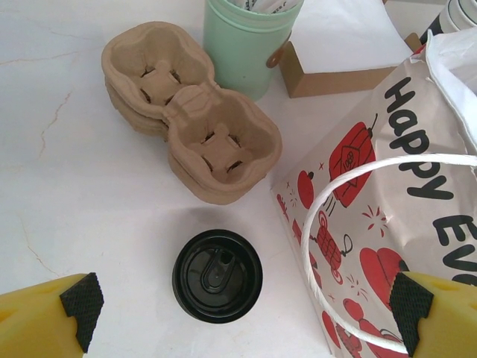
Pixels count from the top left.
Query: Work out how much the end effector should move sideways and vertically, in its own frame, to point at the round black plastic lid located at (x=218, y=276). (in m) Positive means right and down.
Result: (-0.025, 0.151)
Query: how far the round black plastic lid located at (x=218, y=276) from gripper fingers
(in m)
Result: 0.223
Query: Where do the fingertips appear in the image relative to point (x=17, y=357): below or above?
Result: Above.
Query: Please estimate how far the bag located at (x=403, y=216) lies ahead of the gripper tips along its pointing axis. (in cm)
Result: 5.8
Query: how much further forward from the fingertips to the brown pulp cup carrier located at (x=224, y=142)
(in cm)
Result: 25.8
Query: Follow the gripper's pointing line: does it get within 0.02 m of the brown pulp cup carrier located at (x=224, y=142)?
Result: No.
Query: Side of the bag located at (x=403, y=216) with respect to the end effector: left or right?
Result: right
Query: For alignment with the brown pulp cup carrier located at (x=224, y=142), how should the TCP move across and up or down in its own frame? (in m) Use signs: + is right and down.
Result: (-0.020, 0.038)
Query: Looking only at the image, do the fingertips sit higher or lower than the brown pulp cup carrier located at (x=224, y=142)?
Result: Lower.
